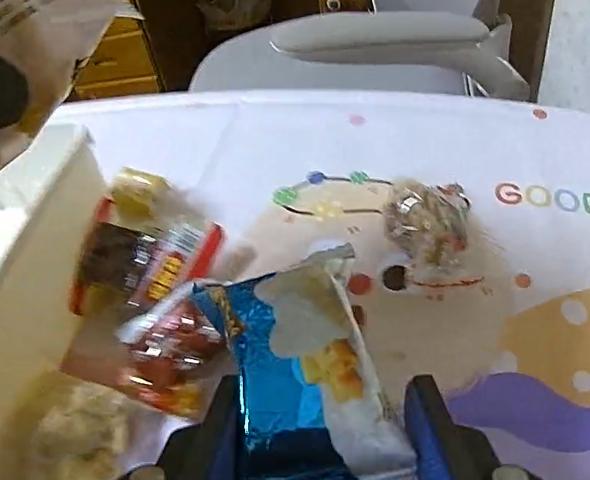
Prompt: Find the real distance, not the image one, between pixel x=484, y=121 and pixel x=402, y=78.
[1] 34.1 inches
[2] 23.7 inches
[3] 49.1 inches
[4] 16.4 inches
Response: [4]

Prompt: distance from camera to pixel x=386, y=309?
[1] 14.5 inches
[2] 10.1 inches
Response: [2]

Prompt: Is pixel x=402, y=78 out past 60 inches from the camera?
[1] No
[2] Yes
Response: [1]

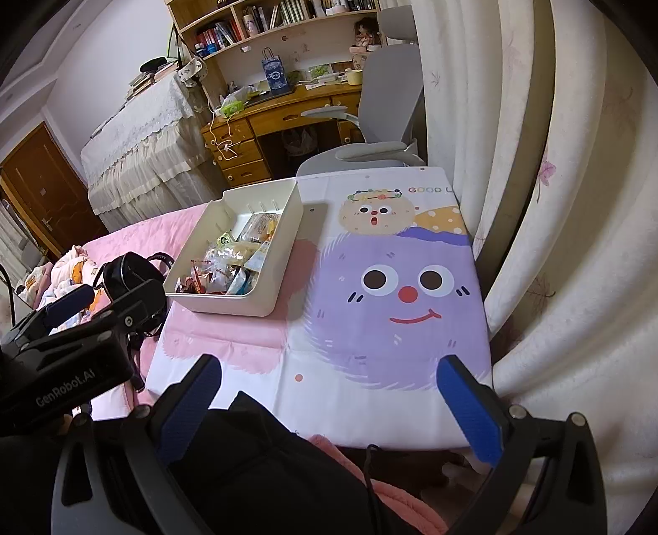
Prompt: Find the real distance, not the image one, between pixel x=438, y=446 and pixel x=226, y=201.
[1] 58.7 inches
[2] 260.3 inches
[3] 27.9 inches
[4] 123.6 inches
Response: [3]

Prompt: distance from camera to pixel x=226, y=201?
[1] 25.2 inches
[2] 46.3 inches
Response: [1]

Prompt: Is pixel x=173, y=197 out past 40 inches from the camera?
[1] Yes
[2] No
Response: [1]

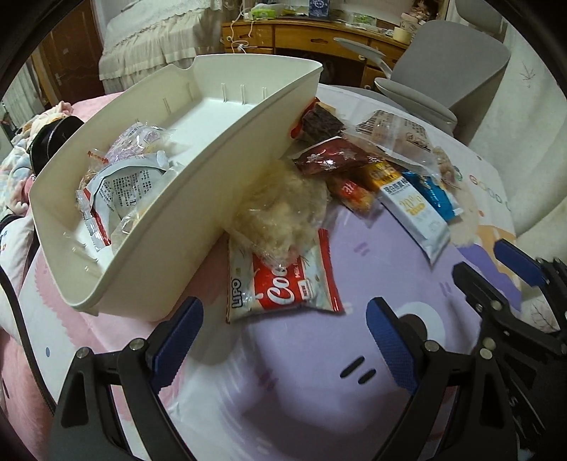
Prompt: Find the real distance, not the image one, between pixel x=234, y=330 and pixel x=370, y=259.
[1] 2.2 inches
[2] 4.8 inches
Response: [2]

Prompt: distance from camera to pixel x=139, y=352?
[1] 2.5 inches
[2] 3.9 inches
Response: [1]

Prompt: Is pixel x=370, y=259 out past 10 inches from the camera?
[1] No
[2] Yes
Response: [1]

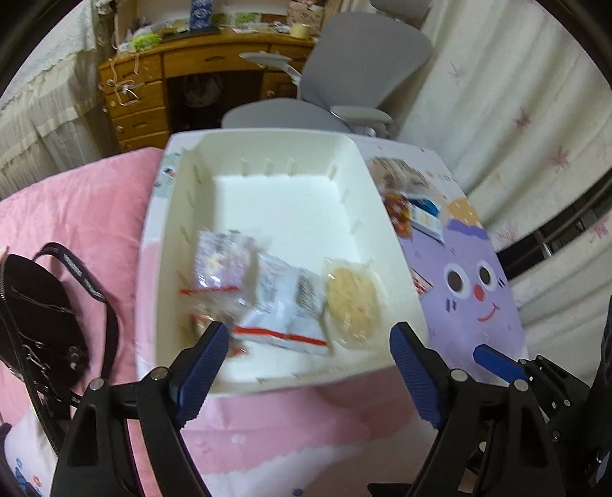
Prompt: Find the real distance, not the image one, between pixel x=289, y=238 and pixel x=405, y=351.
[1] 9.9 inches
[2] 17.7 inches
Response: [1]

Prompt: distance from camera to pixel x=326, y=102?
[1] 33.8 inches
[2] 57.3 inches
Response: [1]

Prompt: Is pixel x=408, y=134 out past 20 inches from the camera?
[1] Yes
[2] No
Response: [1]

